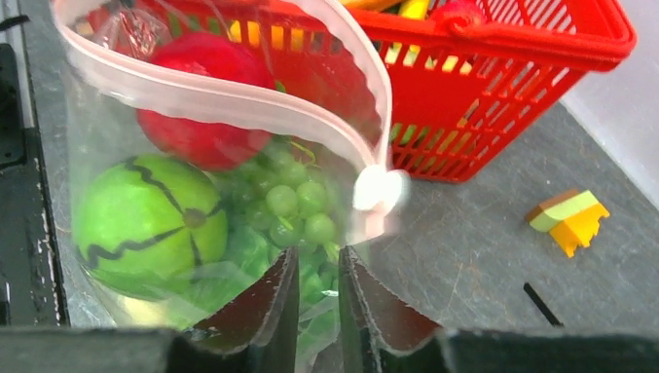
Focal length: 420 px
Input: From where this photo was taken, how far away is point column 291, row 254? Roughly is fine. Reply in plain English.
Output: Estimated at 13 cm.
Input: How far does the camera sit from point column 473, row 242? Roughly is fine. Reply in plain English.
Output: About 49 cm.
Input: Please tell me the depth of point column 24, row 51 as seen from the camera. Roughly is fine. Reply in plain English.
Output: Somewhere near 55 cm.
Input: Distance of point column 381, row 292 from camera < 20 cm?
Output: yes
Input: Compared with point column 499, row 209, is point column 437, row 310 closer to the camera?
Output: yes
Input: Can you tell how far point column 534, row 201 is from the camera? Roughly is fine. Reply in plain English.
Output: Around 54 cm.
